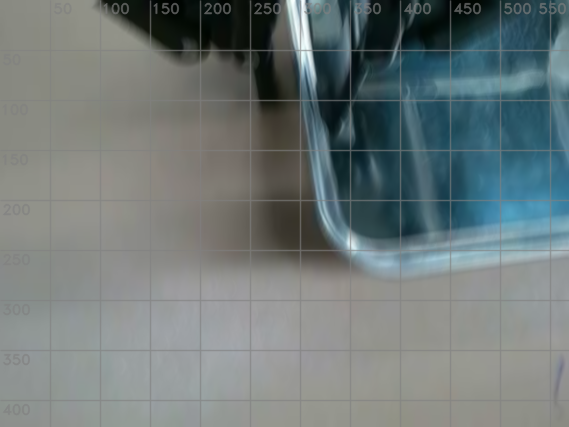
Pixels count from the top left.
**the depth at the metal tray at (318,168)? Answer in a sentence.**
Seen from the camera, the metal tray at (318,168) lies at a depth of 5.5 inches.

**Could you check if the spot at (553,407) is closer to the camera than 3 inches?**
no

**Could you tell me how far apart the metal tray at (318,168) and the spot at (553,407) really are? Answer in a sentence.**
In the real scene, the metal tray at (318,168) and the spot at (553,407) are separated by 5.2 inches, point to point.

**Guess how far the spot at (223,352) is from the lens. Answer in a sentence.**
Looking through the camera, the spot at (223,352) is about 5.3 inches away.

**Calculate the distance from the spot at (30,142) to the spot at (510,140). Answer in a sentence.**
Measured in 3D, the distance from the spot at (30,142) to the spot at (510,140) is 8.1 inches.

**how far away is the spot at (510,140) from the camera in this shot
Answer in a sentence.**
The range from the camera to the spot at (510,140) is 5.9 inches.

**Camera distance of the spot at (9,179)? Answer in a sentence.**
The camera sees the spot at (9,179) at a depth of 5.6 inches.

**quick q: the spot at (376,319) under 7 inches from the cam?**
yes

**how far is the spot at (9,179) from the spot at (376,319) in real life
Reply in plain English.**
Straight-line distance, the spot at (376,319) to the spot at (9,179): 6.3 inches.

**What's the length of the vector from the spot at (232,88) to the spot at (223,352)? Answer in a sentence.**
The real-world distance between the spot at (232,88) and the spot at (223,352) is approximately 4.4 inches.

